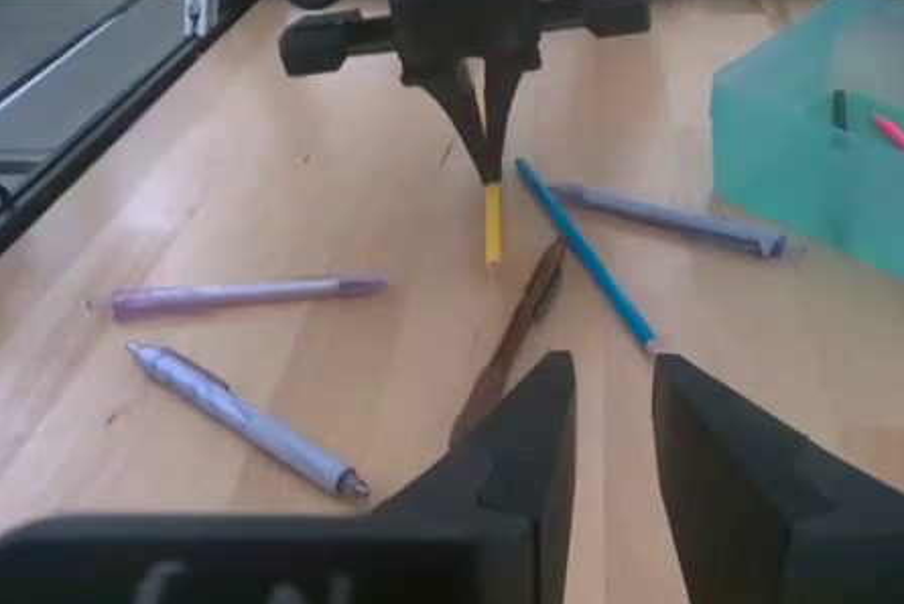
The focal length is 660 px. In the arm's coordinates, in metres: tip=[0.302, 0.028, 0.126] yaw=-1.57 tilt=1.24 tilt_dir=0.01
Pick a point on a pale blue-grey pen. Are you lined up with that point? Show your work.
Pale blue-grey pen: pixel (673, 218)
Where the gripper would land if lowered straight down: below the image
Gap right in the image ≈ 0.052 m
Gap up in the image ≈ 0.227 m
Image right, in the arm's axes = (cos(yaw), sin(yaw)) = (cos(-1.57), sin(-1.57)) = (0.001, -1.000)
Image up, in the arm's axes = (-sin(yaw), cos(yaw)) = (1.000, 0.001)
Move = gap right · image right + gap up · image up = 0.052 · (0.001, -1.000) + 0.227 · (1.000, 0.001) = (0.227, -0.052) m
Target = tip + move = (0.302, 0.028) + (0.227, -0.052) = (0.529, -0.024) m
Length of the move = √(0.227² + (-0.052)²) = 0.233 m
Lined up (within 0.02 m)? 0.233 ≥ 0.02, so no
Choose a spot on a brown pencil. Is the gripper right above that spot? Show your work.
Brown pencil: pixel (517, 334)
Where the gripper would land if lowered straight down: below the image
Gap right in the image ≈ -0.030 m
Gap up in the image ≈ 0.148 m
Image right, in the arm's axes = (cos(yaw), sin(yaw)) = (cos(-1.57), sin(-1.57)) = (0.001, -1.000)
Image up, in the arm's axes = (-sin(yaw), cos(yaw)) = (1.000, 0.001)
Move = gap right · image right + gap up · image up = -0.030 · (0.001, -1.000) + 0.148 · (1.000, 0.001) = (0.148, 0.030) m
Target = tip + move = (0.302, 0.028) + (0.148, 0.030) = (0.450, 0.058) m
Length of the move = √(0.148² + 0.030²) = 0.151 m
Lined up (within 0.02 m)? 0.151 ≥ 0.02, so no
